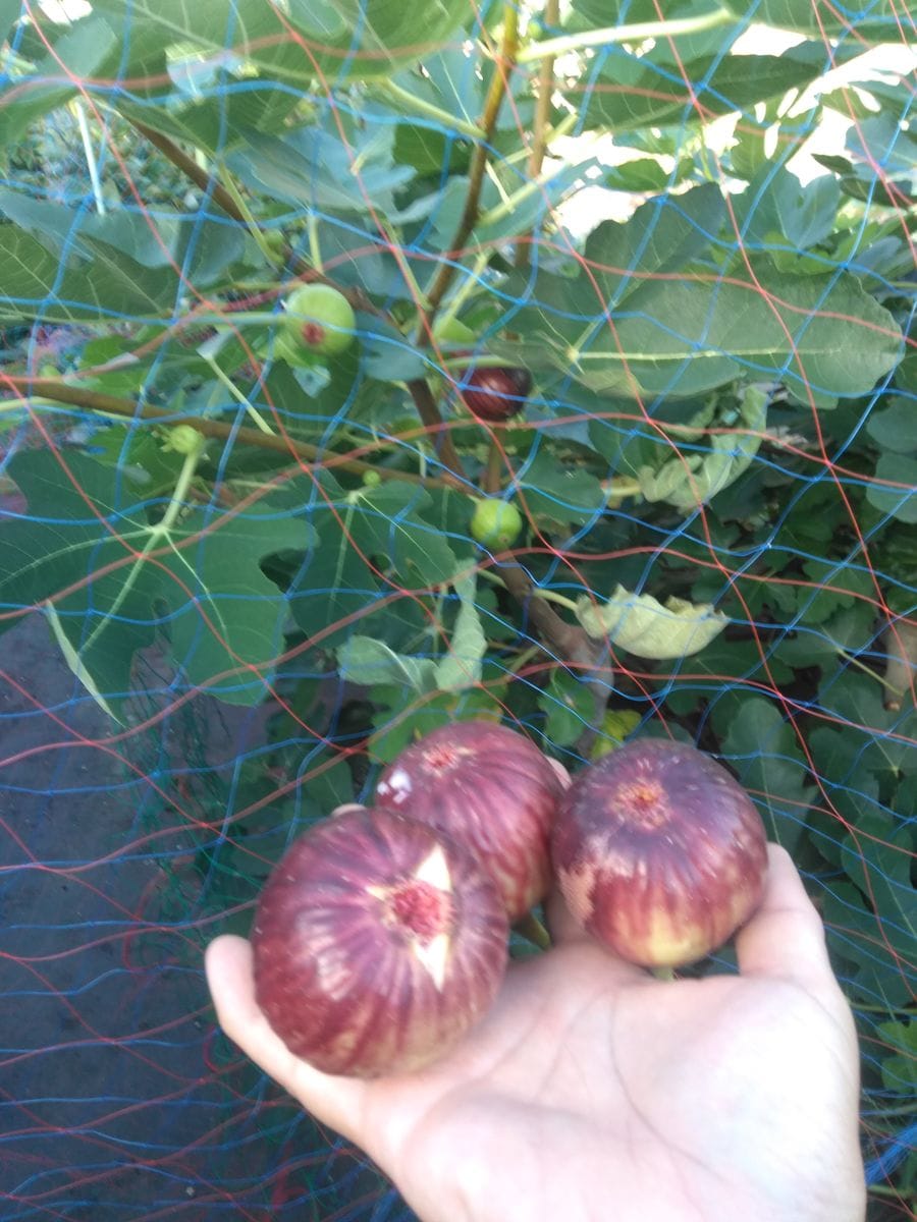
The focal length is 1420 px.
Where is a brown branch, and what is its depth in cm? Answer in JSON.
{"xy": [216, 429], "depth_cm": 68.9}
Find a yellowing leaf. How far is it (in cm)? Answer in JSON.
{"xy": [650, 623], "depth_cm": 73.1}
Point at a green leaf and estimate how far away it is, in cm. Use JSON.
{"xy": [704, 329], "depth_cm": 67.4}
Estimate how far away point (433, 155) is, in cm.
71.9
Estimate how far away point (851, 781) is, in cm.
84.9
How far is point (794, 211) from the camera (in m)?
0.78
